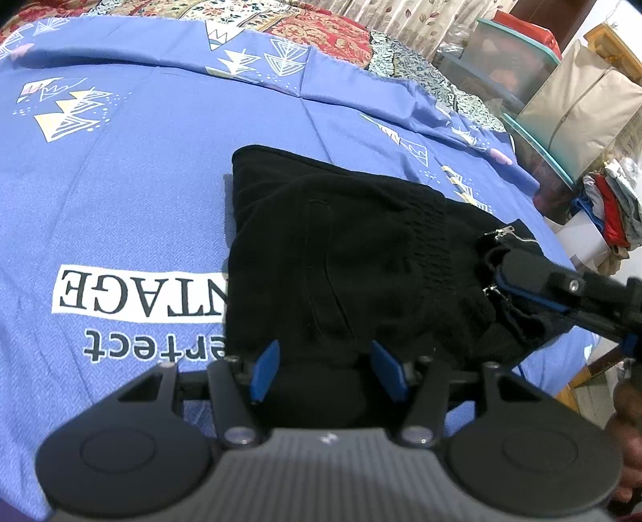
> Could you estimate how far the surface at (x=183, y=171) is from the camera?
215 millimetres, roughly.
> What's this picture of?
A wrist or gripper camera view of a folded black garment on a printed blue sheet, with black and blue gripper parts in front.
> Please tell me whether the surface at (x=255, y=311) or the surface at (x=121, y=176) is farther from the camera.
My answer is the surface at (x=121, y=176).
> how far away is the blue bedsheet at (x=120, y=193) from the camera in this shot
174 millimetres or so.
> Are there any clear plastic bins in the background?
Yes, there are clear bins stacked at the upper right.
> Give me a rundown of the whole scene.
A folded black garment lies on a blue sheet printed with white triangle shapes and upside-down lettering, with black gripper jaws in the foreground. Behind it are patterned fabrics and a light patterned curtain. On the right are stacked clear plastic bins, a beige fabric container and some piled clothes, and part of a hand and another black gripper show at the right edge.
